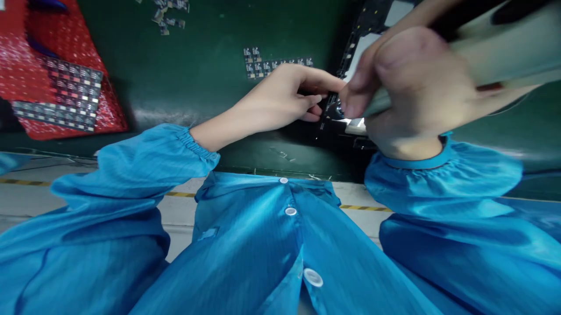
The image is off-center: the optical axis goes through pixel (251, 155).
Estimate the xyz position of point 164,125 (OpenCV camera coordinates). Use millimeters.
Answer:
(-104, -47, 164)

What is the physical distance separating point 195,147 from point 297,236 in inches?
8.46

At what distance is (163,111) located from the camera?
0.667 ft

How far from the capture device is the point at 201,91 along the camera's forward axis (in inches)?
7.83

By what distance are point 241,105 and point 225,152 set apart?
4.25 inches

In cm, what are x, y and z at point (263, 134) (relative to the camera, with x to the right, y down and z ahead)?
(1.9, -4.5, 21.4)

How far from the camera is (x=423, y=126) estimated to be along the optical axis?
0.249 ft

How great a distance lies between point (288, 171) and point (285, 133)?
86 mm

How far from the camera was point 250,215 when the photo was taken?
0.753 ft

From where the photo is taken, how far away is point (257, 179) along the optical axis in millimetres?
362

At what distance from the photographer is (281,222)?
0.22 metres

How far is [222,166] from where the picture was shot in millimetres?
231

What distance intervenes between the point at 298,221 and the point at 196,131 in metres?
0.24

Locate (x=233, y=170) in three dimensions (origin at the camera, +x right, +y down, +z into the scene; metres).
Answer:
(-0.030, 0.033, 0.232)

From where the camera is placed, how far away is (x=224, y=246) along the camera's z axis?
17.0cm

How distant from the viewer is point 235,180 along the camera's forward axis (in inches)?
14.65
